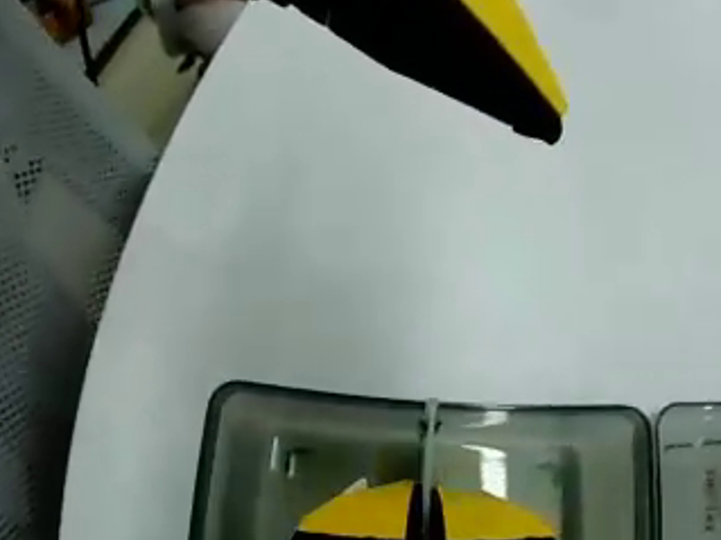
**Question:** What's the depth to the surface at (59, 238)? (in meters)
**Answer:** That's 0.190 m.

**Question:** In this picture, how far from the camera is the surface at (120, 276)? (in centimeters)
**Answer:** I'd estimate 19.3 cm.

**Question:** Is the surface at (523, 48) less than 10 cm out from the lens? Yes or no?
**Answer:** Yes.

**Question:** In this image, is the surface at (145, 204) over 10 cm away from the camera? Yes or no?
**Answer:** Yes.

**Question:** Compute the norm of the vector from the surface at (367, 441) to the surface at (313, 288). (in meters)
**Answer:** Approximately 0.062 m.

